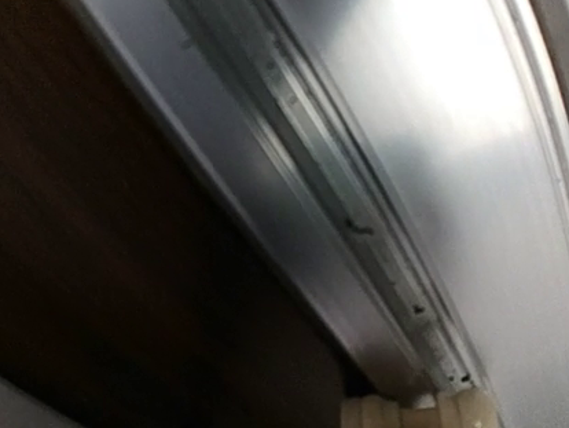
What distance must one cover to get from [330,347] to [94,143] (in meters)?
0.050

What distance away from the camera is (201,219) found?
6.3 centimetres

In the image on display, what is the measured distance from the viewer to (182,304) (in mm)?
73

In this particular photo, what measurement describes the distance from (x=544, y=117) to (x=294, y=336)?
51 millimetres

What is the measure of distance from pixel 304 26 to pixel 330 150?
15 mm

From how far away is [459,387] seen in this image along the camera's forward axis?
0.079 metres

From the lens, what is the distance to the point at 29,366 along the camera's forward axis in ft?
0.292

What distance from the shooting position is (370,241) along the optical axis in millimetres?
63

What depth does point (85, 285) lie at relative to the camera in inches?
2.85

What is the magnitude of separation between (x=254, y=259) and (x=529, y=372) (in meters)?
0.056

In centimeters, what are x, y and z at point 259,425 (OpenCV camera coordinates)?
(-0.6, 4.5, 9.2)

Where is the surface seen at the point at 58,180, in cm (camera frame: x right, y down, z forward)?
(-3.2, -0.5, 6.1)

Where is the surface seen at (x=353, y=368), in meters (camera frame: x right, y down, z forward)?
(0.012, 0.027, 0.079)

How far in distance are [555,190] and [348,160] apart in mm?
28

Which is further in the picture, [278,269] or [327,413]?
[327,413]

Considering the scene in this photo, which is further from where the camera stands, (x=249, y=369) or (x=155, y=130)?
(x=249, y=369)

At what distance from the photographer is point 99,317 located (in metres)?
0.077

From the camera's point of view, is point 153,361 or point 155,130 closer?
point 155,130

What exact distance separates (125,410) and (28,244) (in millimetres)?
47

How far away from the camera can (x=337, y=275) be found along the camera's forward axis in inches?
2.57

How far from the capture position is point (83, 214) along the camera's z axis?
0.210 feet
